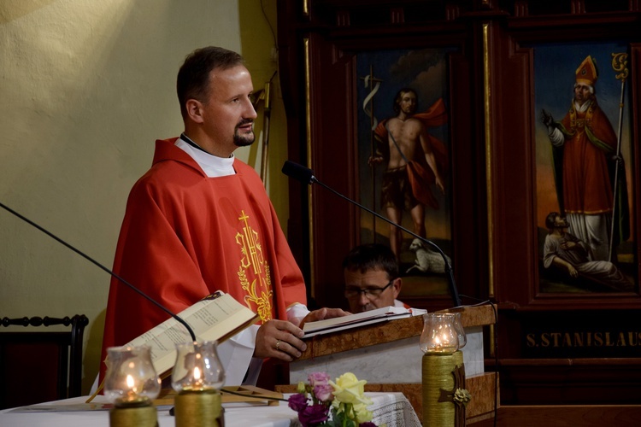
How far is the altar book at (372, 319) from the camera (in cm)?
555.5
